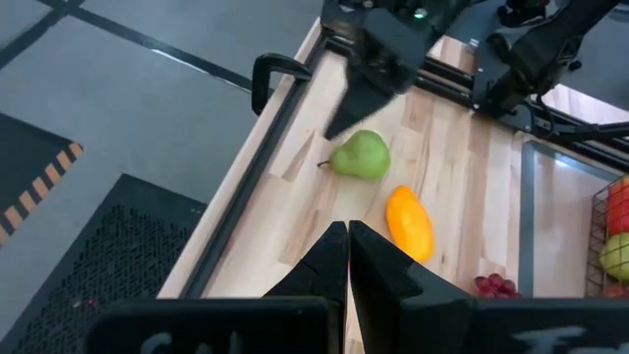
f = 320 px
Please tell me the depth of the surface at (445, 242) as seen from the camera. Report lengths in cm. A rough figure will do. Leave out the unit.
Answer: 49
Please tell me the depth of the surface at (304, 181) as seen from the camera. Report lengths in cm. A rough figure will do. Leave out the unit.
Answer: 49
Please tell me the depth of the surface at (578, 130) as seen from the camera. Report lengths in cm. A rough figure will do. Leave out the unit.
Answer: 60
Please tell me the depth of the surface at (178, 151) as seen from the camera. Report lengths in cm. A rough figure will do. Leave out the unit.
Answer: 136
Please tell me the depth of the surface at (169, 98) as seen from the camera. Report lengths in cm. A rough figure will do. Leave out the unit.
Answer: 147
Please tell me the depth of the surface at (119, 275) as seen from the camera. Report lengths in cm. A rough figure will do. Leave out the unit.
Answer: 62
